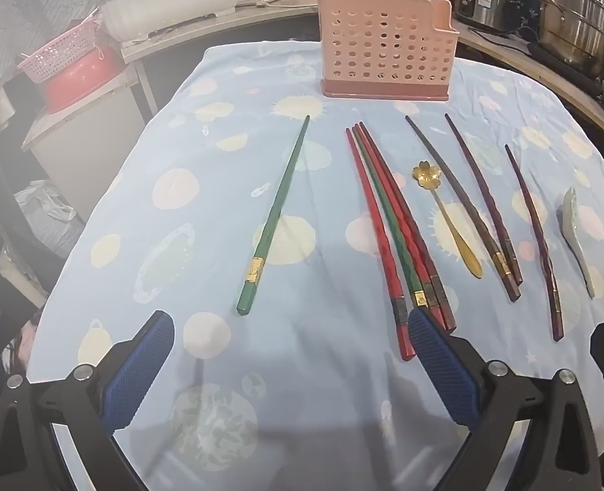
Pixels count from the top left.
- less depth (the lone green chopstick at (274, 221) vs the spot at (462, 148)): The lone green chopstick at (274, 221)
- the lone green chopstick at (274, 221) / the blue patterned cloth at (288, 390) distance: 0.122 m
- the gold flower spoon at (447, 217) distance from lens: 0.214 m
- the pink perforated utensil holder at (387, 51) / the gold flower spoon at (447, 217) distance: 0.224 m
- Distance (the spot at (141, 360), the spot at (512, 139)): 0.416 m
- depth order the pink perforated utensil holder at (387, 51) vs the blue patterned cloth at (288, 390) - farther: The pink perforated utensil holder
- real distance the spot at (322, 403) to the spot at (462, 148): 0.281 m
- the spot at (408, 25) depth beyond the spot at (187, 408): 0.114 m
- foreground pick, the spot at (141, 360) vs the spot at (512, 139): The spot at (141, 360)
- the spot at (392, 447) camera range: 0.120 m
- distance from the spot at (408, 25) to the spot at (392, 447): 0.396 m
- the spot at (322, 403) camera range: 0.139 m
